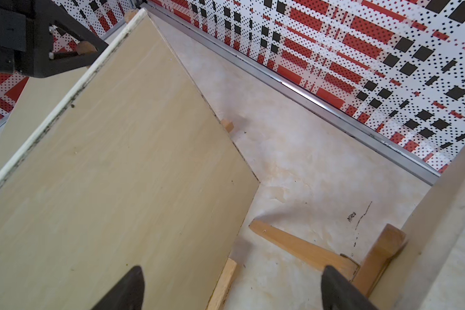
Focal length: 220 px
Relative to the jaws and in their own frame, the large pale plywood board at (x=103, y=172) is 9.8 cm to the left, 0.1 cm up and 8.2 cm forward.
